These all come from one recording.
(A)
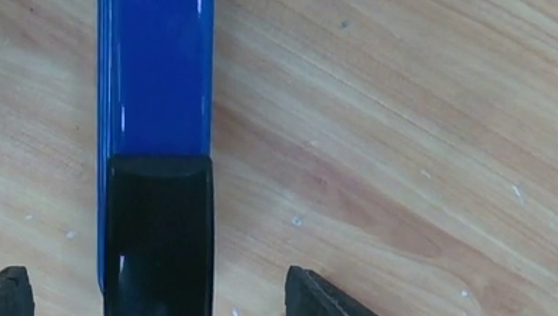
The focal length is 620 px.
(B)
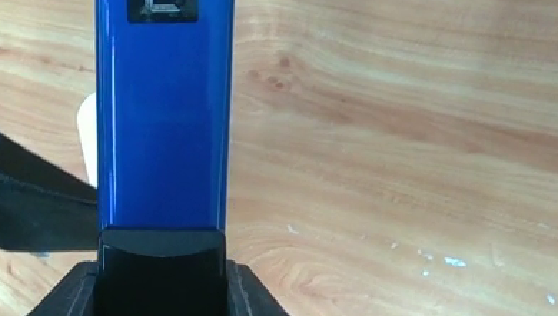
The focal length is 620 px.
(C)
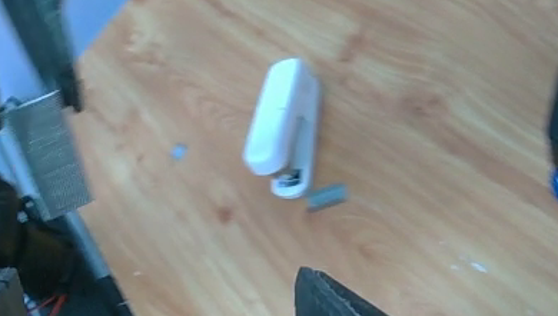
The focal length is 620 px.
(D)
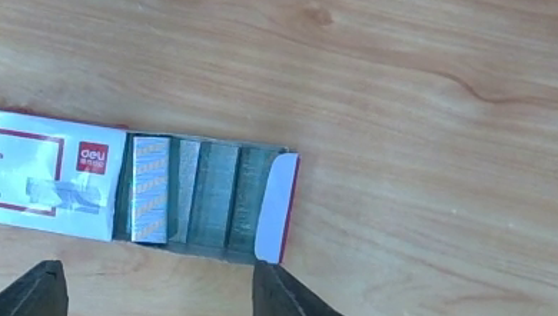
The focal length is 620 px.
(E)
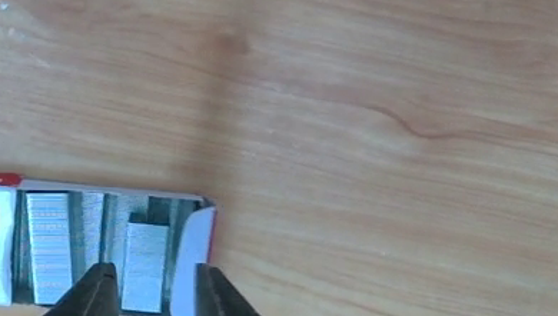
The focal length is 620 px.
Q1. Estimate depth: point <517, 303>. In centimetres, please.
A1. 21.0 cm

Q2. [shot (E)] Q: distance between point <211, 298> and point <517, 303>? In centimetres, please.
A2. 13.0 cm

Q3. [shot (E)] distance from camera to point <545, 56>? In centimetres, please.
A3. 18.9 cm

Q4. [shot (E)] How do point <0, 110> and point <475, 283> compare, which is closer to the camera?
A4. Point <0, 110>

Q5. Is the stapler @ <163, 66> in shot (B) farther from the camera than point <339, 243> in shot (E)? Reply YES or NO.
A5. NO

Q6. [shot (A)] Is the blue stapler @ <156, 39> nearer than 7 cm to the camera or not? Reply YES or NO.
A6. NO

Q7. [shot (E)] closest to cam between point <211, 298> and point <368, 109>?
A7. Point <211, 298>

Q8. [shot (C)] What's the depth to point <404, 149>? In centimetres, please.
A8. 45.3 cm

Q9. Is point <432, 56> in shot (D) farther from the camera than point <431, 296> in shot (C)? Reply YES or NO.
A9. NO

